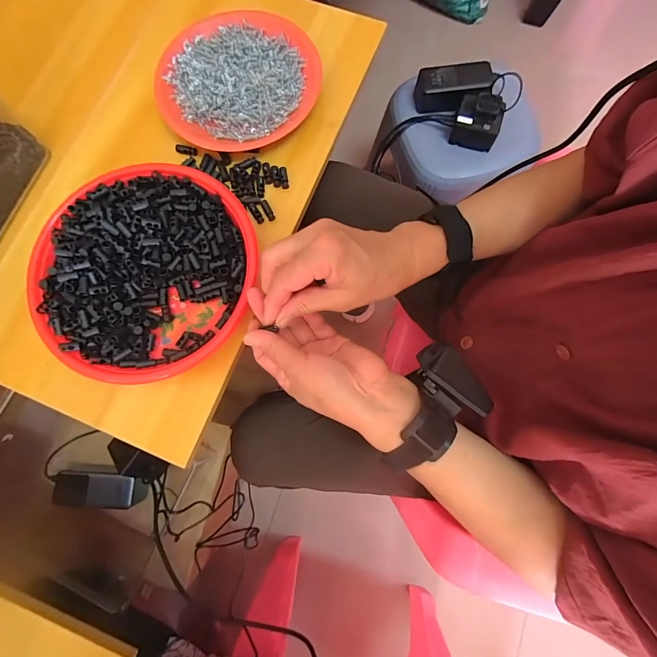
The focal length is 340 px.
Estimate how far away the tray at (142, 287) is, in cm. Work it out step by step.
Endpoints: (27, 274), (257, 274)
True size ≈ 24.8 cm
Size in pixels = 257 - 27 = 230 px
Depth = focal length * true size / size in pixels = 340 * 24.8 / 230 = 36.7 cm
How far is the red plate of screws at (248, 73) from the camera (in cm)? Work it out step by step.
Endpoints: (154, 81), (322, 81)
True size ≈ 20.5 cm
Size in pixels = 322 - 154 = 168 px
Depth = focal length * true size / size in pixels = 340 * 20.5 / 168 = 41.5 cm
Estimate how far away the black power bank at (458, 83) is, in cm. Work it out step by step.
Endpoints: (413, 93), (494, 83)
True size ≈ 15.0 cm
Size in pixels = sqrt((494 - 413)^2 + (93 - 83)^2) = 82 px
Depth = focal length * true size / size in pixels = 340 * 15.0 / 82 = 62.2 cm
